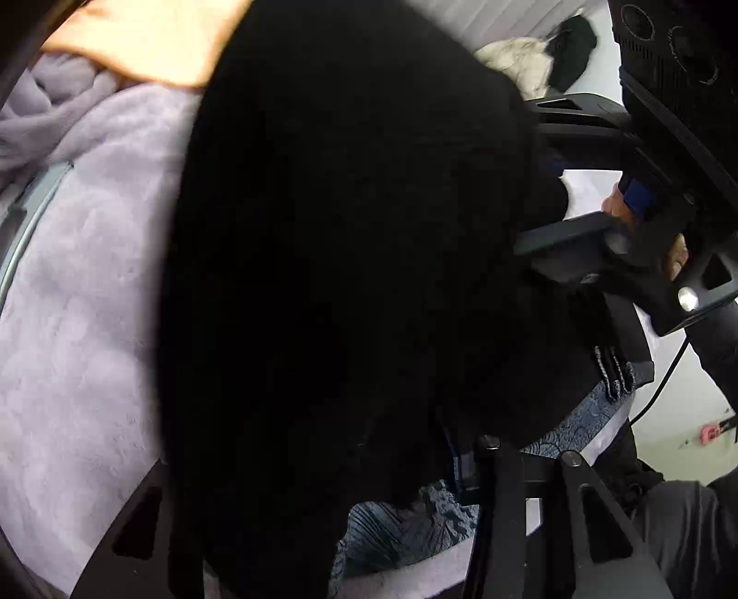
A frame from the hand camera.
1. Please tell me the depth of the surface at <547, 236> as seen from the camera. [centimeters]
8.1 cm
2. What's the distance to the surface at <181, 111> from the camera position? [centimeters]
14.0 cm
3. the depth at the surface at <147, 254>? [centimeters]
10.1 cm
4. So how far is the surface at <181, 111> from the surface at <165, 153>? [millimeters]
62 mm
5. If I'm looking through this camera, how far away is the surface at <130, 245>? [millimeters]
97 mm
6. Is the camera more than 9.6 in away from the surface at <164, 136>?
No
